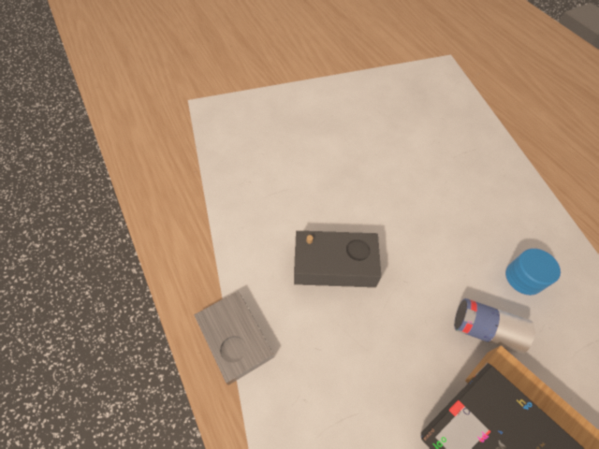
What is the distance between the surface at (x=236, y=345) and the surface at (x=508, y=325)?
25.2cm
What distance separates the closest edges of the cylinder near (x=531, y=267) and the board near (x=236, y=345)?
25.6cm
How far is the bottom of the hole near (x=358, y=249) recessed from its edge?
0.5cm
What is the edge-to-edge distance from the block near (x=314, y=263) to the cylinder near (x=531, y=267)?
13.9cm
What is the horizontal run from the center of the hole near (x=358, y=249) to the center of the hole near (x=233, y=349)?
15.4cm
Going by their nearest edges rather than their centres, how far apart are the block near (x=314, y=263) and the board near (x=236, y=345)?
5.3cm
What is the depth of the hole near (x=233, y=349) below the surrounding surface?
0.5cm
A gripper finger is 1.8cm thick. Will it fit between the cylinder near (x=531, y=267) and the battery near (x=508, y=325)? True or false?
true
